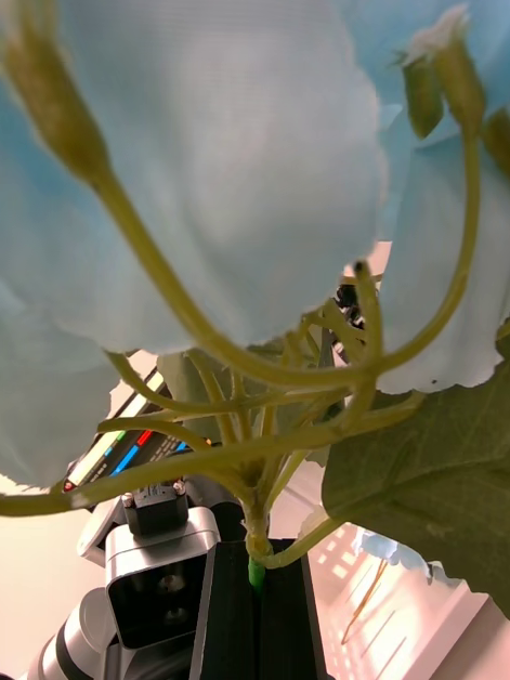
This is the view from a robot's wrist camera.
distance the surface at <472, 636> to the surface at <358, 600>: 219 mm
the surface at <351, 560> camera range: 665 mm
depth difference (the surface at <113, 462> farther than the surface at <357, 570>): 1164 mm
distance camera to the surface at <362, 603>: 599 mm
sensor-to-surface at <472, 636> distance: 417 mm
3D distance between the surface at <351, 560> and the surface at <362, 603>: 71 mm
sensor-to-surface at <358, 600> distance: 609 mm
